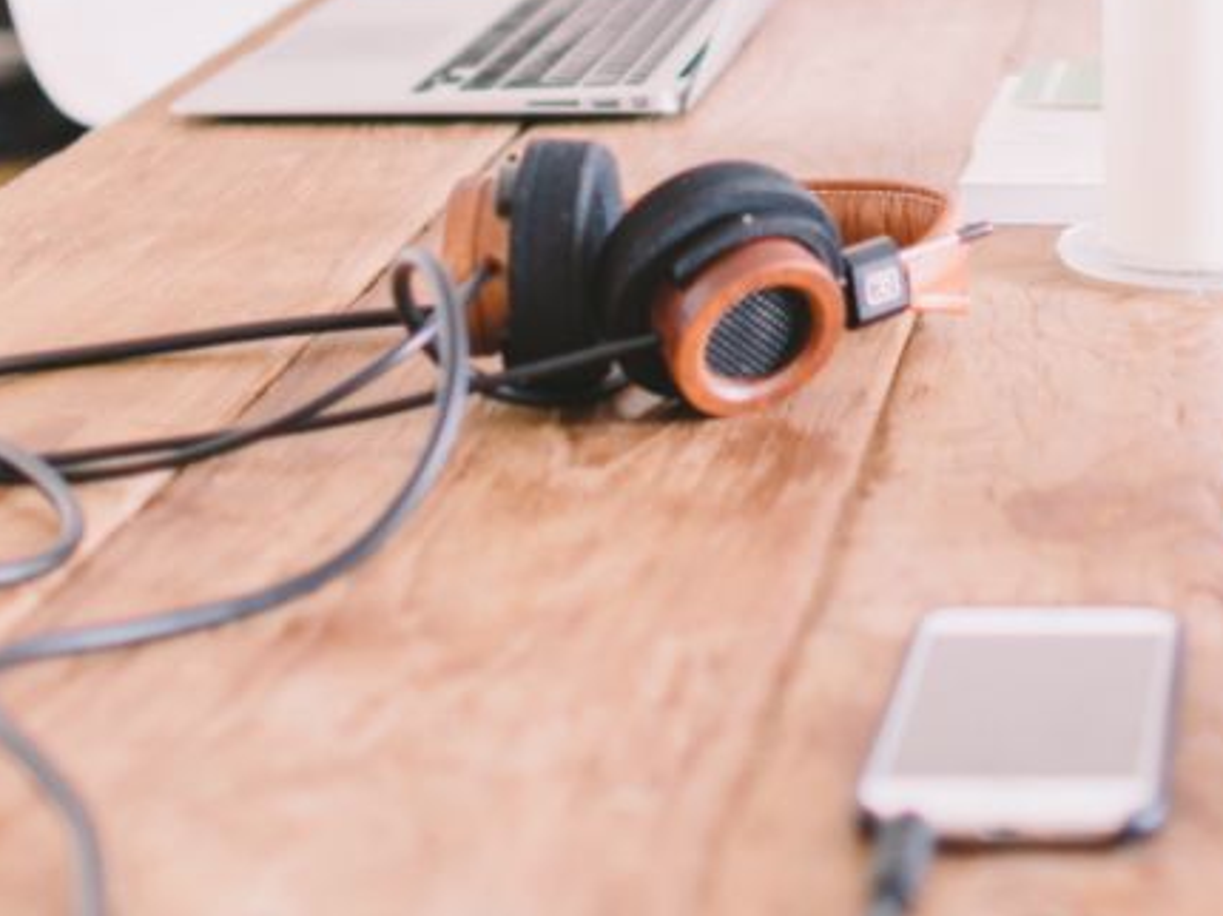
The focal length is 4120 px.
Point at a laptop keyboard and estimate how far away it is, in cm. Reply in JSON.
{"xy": [575, 41], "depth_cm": 247.5}
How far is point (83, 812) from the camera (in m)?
1.447
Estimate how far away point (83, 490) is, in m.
1.721
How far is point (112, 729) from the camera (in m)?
1.520
